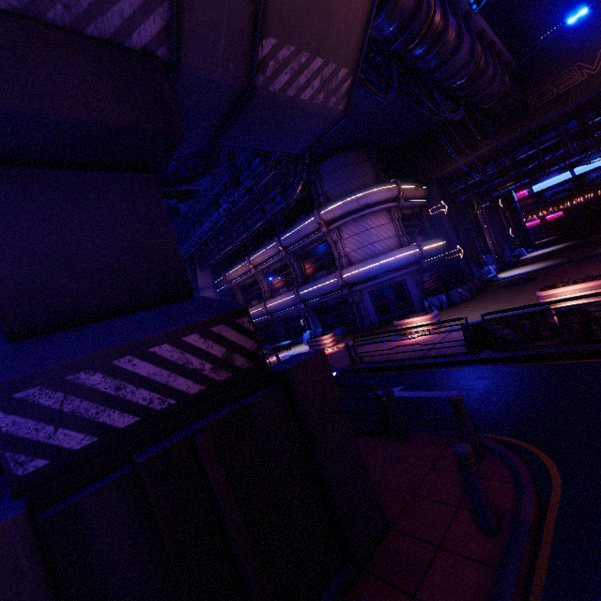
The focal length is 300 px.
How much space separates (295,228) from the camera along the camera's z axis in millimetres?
23219

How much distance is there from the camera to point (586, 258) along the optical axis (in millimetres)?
19359

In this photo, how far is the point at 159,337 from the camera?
3.44m

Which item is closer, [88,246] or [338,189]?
[88,246]

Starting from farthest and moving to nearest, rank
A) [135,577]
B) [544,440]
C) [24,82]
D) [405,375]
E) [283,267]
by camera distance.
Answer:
1. [283,267]
2. [405,375]
3. [544,440]
4. [24,82]
5. [135,577]

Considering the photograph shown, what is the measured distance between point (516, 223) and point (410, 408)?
153 feet

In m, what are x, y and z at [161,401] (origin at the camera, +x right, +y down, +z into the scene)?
(-1.53, 1.11, 3.30)

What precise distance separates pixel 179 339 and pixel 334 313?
20.9 metres

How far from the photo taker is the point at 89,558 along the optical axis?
94.0 inches

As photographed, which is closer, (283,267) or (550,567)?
(550,567)

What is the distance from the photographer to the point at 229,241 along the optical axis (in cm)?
2609

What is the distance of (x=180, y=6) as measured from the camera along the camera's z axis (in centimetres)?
419

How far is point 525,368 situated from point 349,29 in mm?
9112

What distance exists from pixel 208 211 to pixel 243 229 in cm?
541

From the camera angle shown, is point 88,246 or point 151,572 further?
point 88,246

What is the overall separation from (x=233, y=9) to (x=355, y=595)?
26.9 ft

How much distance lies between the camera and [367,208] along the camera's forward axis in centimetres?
2038

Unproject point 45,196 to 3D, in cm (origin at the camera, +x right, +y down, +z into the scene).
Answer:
(-289, -118, 340)

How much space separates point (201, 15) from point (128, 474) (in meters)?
5.98

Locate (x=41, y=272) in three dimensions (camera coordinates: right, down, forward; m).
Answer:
(-2.78, -0.30, 3.23)

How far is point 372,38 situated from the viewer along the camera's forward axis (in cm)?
1084

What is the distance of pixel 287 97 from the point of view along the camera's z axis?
19.8ft

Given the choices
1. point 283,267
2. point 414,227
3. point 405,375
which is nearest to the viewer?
point 405,375
